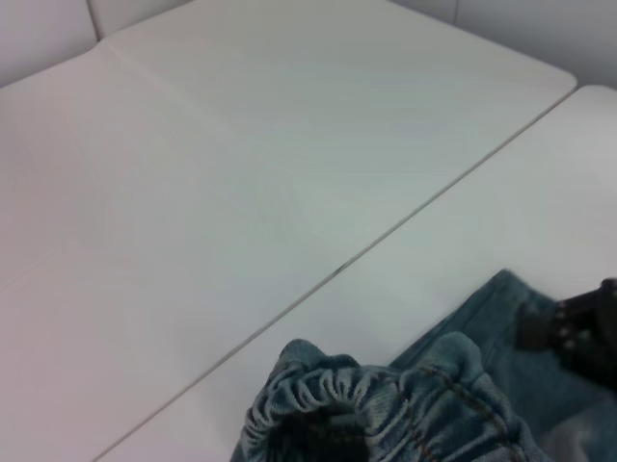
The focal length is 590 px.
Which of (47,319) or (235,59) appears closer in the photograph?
(47,319)

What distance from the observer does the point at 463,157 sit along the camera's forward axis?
27.05 inches

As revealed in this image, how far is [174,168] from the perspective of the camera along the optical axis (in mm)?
690

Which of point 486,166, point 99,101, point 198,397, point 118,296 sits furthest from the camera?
point 99,101

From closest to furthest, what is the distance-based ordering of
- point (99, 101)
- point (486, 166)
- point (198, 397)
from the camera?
point (198, 397) → point (486, 166) → point (99, 101)

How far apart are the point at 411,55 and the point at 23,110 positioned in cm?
53.7

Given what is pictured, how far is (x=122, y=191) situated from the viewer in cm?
66.5

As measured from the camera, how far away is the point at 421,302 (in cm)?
54.5

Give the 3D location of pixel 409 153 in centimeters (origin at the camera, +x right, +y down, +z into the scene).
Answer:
(12.6, -9.6, 69.6)

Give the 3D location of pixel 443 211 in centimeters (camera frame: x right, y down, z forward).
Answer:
(15.1, -2.4, 62.7)

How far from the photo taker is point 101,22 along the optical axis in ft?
2.905

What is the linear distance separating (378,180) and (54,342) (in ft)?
1.216

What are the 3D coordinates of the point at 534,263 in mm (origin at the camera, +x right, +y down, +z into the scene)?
(225, 28, 573)

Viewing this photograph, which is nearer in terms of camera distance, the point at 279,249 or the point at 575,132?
the point at 279,249

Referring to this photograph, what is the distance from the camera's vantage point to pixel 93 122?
0.760 m

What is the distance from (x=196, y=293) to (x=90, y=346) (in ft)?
0.337

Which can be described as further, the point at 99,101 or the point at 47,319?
the point at 99,101

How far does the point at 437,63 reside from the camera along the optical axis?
0.834m

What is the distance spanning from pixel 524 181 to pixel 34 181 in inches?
21.88

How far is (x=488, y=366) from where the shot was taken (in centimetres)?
49.2

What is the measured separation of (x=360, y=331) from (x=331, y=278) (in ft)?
0.218

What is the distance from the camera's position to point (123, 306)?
550mm

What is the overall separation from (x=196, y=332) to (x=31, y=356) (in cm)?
14.2
